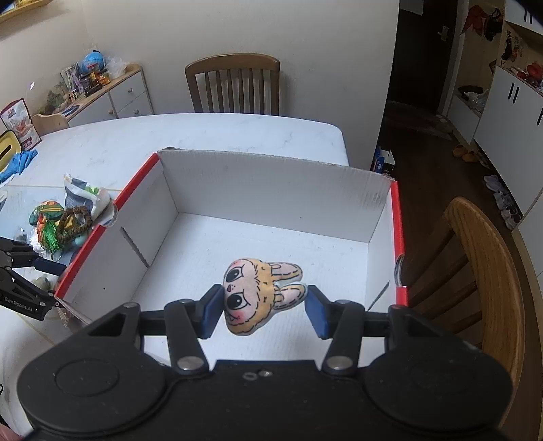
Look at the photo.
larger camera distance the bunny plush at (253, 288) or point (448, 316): point (448, 316)
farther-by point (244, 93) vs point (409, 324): 1032 mm
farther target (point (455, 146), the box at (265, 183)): point (455, 146)
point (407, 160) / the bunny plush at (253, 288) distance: 1969 mm
